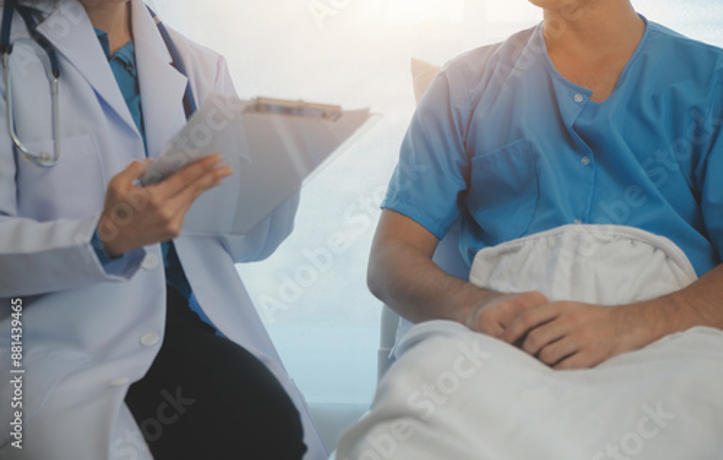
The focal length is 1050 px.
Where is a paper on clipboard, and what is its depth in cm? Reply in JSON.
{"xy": [253, 156], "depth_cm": 127.4}
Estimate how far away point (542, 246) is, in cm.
144.3
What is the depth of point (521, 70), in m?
1.63
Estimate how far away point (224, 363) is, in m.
1.37
